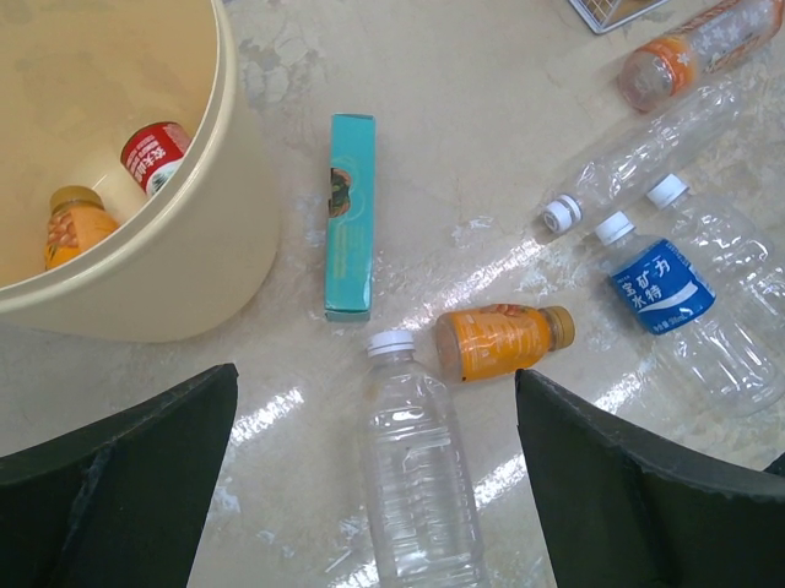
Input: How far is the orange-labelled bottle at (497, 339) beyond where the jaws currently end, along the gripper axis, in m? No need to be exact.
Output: 0.16 m.
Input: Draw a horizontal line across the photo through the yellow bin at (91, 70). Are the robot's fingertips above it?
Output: No.
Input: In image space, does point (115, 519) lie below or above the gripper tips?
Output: Below.
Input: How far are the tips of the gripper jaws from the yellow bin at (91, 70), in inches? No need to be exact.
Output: 15 in.
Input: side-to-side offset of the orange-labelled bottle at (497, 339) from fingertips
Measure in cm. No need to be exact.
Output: 9 cm to the right.
